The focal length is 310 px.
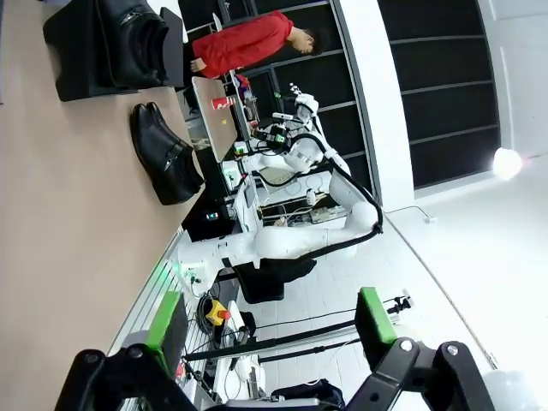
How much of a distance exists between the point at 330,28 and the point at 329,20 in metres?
0.135

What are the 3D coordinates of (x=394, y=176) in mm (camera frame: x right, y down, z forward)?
(1896, -523, 4605)

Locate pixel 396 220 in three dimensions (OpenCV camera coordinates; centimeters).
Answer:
(183.1, 15.3, 436.1)

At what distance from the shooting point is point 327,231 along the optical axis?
40.28 inches

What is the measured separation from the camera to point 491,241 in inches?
122.02

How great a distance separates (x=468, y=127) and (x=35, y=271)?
5.393m

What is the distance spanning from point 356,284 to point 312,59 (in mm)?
3235

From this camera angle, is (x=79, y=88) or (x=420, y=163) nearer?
(x=79, y=88)

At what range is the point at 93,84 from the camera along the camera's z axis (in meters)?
0.430

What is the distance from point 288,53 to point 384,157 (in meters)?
2.139

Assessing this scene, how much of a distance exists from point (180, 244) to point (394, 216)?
4.043 metres

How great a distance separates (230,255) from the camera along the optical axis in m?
1.059

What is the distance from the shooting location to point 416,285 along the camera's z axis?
3.086 metres

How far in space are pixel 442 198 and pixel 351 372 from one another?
10.950 ft

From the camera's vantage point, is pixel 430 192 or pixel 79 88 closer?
pixel 79 88

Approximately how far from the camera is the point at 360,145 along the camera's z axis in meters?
4.731

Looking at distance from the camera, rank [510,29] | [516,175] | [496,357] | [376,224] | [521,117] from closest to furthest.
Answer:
[376,224] → [496,357] → [510,29] → [521,117] → [516,175]

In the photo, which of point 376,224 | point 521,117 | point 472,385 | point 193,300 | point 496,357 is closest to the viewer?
point 472,385

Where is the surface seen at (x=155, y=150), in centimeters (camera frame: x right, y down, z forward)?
(-28.3, -14.4, 70.1)

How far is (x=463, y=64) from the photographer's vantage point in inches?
149.22

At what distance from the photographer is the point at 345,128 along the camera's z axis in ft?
15.257

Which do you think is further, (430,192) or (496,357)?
(430,192)

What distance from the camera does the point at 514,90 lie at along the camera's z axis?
3.417 meters
